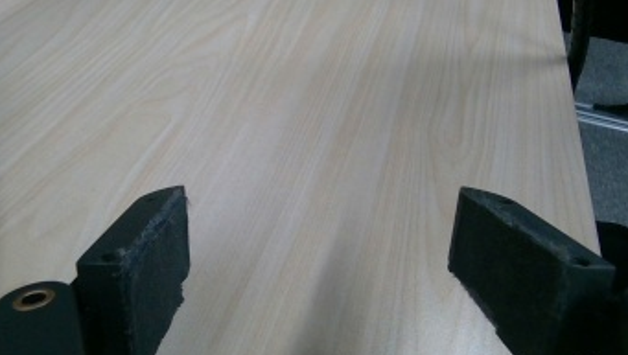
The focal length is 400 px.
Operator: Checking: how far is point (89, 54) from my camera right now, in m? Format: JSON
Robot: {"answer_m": 0.265}
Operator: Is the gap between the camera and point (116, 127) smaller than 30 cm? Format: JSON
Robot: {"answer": true}
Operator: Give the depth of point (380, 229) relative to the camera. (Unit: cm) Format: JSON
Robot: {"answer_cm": 19.2}
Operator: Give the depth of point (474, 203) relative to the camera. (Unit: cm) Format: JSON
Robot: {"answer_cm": 9.6}
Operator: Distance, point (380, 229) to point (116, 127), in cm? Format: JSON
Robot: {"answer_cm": 15.7}
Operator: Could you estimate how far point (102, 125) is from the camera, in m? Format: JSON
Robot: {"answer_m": 0.222}
